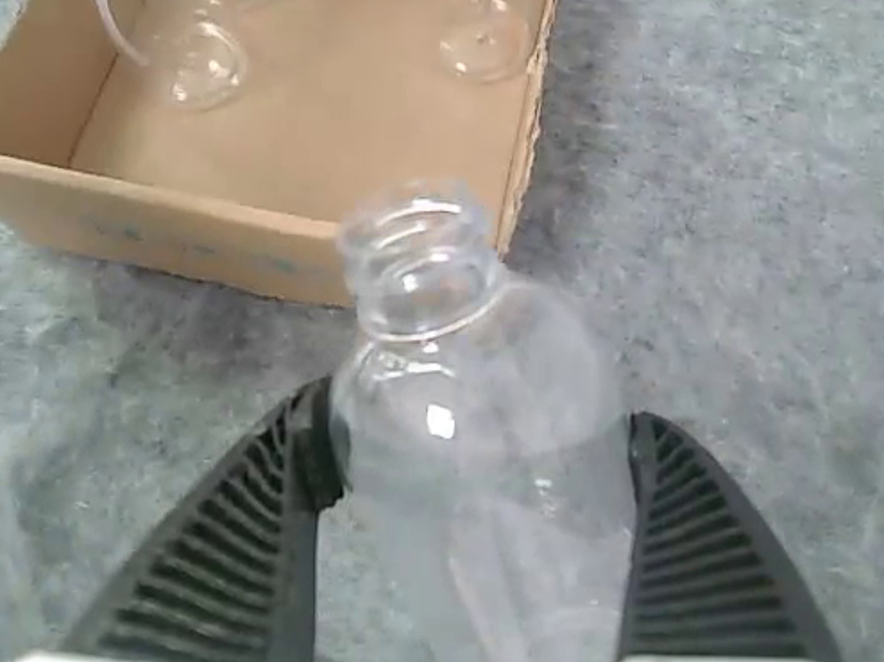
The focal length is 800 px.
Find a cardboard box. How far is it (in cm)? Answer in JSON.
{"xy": [61, 86], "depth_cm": 26.3}
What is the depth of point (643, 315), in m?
0.271
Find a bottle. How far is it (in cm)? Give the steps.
Location: (482, 430)
Endpoints: (342, 466), (627, 442)
Size in the image = √((627 - 342)² + (466 - 442)²) = 286 px
Real size ≈ 4.4 cm
Distance from the camera = focal length × real size / size in the image = 800 × 4.4 / 286 = 12.3 cm
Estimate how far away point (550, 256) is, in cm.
27.9
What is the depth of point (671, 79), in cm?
31.8
